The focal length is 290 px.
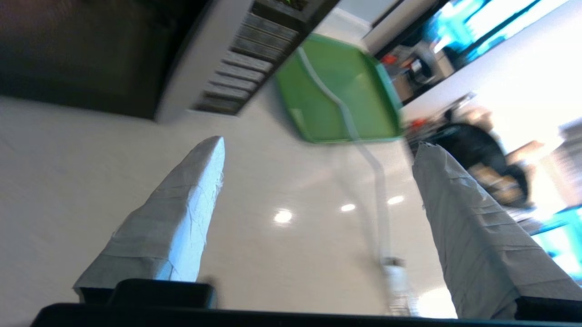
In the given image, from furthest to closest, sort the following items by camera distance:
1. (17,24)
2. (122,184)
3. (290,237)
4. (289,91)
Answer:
(289,91) → (290,237) → (122,184) → (17,24)

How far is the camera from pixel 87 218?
0.321 metres

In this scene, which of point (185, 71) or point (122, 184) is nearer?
point (185, 71)

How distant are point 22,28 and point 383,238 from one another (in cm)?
61.3

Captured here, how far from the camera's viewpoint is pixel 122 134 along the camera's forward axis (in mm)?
378

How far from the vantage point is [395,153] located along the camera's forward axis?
0.783 m

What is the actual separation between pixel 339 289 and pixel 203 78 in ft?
1.312

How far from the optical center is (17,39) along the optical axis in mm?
222

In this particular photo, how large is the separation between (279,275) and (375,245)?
242 millimetres

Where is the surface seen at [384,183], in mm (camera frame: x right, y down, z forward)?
(220, 44, 700)

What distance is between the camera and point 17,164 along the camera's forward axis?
30.2 centimetres

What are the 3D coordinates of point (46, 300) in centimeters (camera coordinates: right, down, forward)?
(-23.3, 12.8, 27.5)

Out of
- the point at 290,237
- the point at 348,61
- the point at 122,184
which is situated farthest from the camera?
the point at 348,61

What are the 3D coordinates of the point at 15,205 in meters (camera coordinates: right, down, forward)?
(-0.275, 0.040, 0.289)

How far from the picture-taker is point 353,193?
61.8 centimetres

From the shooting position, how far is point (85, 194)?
329 millimetres

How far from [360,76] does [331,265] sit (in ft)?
1.864

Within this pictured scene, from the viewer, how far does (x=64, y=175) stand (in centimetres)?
32.3

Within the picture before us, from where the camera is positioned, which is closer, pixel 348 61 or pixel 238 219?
pixel 238 219

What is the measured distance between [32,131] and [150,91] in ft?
0.470

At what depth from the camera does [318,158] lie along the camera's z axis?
0.596 metres

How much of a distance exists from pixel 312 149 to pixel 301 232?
177 mm

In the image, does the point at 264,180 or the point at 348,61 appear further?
the point at 348,61
